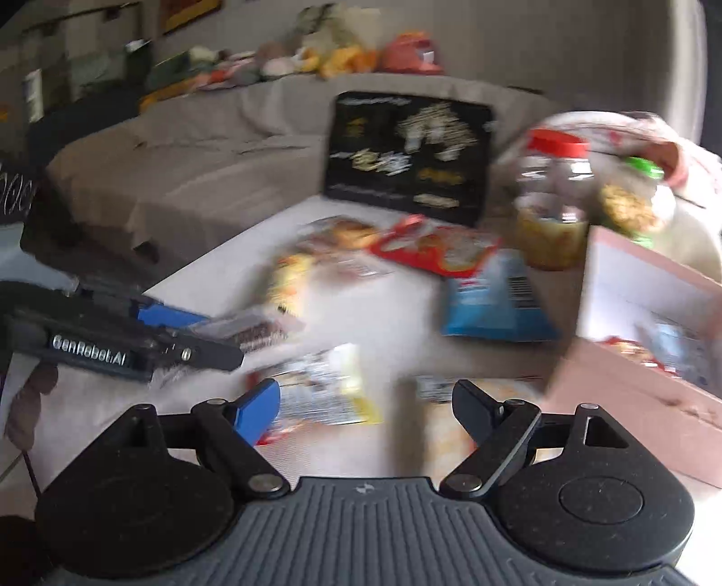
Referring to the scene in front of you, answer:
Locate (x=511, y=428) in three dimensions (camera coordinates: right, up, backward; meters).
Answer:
(0.038, -0.032, -0.077)

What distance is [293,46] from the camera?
1076 millimetres

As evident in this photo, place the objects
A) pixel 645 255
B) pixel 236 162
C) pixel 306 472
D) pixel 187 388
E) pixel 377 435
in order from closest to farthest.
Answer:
pixel 306 472
pixel 377 435
pixel 187 388
pixel 645 255
pixel 236 162

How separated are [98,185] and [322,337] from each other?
4.949ft

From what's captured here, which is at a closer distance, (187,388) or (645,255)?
(187,388)

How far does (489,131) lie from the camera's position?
0.357 metres

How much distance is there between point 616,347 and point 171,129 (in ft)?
6.545

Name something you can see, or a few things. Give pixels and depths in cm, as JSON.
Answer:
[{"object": "rice cracker", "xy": [445, 426], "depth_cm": 17.7}]

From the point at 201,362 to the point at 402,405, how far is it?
0.123 metres

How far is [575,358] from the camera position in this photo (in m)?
0.159

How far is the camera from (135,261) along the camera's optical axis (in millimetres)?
1091

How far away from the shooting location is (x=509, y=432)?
0.075 m

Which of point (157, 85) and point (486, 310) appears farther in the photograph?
point (157, 85)

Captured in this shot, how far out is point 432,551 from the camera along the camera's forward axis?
39 millimetres

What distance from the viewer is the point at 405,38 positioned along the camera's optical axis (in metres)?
0.897

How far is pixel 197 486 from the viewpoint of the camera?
51mm

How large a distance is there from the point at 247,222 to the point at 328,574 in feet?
2.269

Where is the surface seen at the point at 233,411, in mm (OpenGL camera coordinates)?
(-39, -31, -89)
